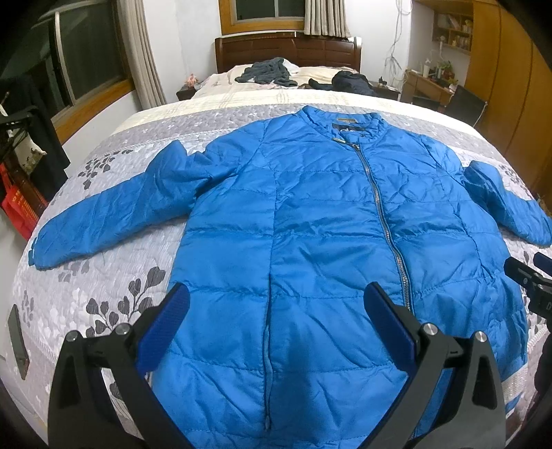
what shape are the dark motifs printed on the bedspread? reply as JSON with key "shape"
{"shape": "leaf"}

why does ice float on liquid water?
Ice is less dense than liquid water because its molecules lock into a more open structure when it freezes.

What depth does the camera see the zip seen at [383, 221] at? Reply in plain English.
Around 8.9 in.

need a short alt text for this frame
A padded garment is spread out on a patterned bed, with robot grippers at the edges of the view.

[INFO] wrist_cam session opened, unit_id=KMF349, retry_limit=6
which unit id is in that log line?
The unit id is KMF349.

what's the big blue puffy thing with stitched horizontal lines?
It's a padded jacket laid out flat.

